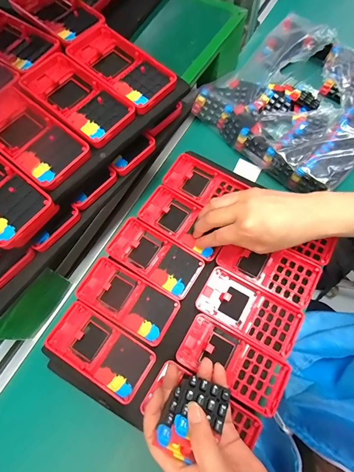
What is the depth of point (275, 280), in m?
0.36
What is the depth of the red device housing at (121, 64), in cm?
32.9
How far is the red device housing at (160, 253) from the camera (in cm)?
38.0
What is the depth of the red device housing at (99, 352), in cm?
33.7
